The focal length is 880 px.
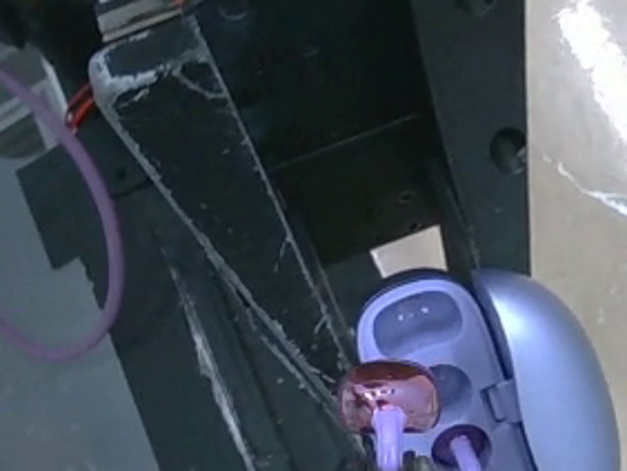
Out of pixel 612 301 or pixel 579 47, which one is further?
pixel 579 47

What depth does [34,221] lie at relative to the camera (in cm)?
52.0

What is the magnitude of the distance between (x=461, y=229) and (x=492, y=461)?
49 mm

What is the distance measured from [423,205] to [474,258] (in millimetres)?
36

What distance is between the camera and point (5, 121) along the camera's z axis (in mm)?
539

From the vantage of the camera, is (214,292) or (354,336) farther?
(214,292)

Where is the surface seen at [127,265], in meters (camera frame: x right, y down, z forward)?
(-0.100, 0.018, 0.490)

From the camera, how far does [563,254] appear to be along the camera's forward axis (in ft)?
1.375

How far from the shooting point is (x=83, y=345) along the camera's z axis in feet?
1.602

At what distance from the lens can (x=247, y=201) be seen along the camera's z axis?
174mm

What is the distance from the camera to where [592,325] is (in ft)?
1.334

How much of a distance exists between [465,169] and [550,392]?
4.7 cm

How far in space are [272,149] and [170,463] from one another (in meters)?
0.304

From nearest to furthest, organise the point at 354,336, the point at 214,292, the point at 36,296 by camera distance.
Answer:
the point at 354,336
the point at 214,292
the point at 36,296

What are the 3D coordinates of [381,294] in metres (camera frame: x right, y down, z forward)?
(0.014, 0.012, 0.178)

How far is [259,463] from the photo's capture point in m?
0.440

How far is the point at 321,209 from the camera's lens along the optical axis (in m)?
0.210

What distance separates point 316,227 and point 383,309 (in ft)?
0.136

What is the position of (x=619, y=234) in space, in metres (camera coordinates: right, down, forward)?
(0.146, -0.001, 0.412)

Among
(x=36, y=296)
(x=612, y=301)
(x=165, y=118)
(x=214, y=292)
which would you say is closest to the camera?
(x=165, y=118)

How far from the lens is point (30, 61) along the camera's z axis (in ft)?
1.762

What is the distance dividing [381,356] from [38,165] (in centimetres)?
38.9
